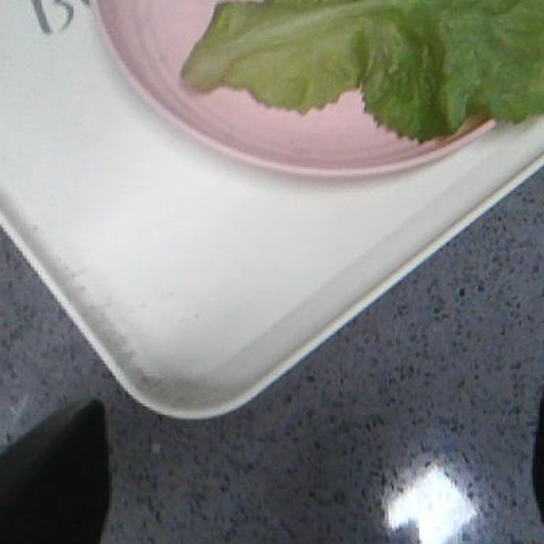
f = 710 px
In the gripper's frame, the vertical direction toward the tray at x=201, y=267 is down.
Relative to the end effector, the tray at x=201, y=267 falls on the left.
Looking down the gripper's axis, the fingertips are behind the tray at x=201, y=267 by 16.1 centimetres.
